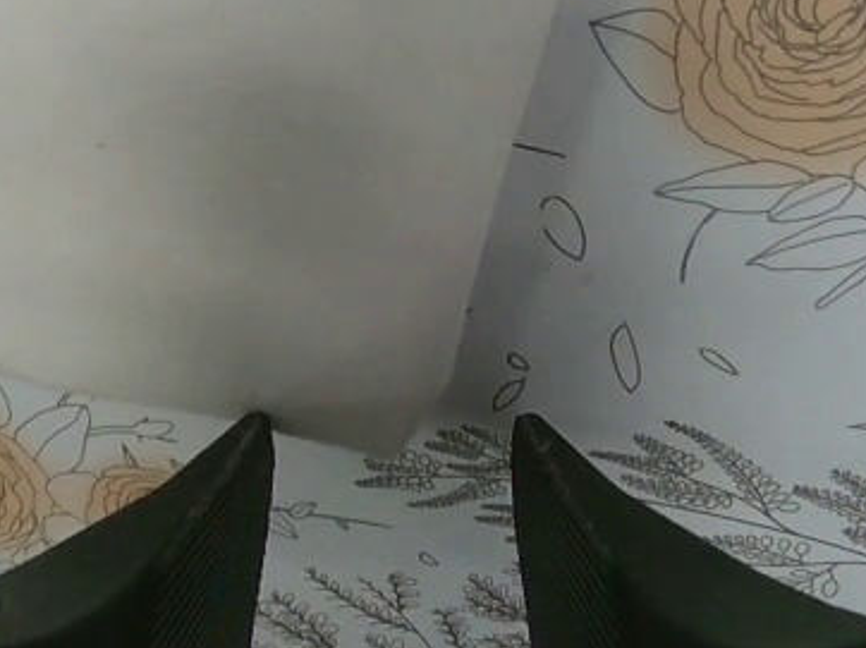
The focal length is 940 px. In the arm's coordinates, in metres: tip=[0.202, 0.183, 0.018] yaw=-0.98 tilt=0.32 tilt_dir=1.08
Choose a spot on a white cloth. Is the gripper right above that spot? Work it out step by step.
White cloth: at (87, 60)
Where the gripper would land: (395, 413)
Offset right in the picture ≈ -0.039 m
Offset up in the picture ≈ 0.059 m
Picture right, in the arm's axes = (cos(yaw), sin(yaw)) = (cos(-0.98), sin(-0.98)) = (0.557, -0.830)
Picture up, in the arm's axes = (-sin(yaw), cos(yaw)) = (0.830, 0.557)
Move = offset right × picture right + offset up × picture up = -0.039 × (0.557, -0.830) + 0.059 × (0.830, 0.557) = (0.027, 0.065) m
Target = tip + move = (0.202, 0.183) + (0.027, 0.065) = (0.229, 0.248) m
Distance to move = √(0.027² + 0.065²) = 0.070 m
Lined up (within 0.02 m)? 0.070 ≥ 0.02, so no
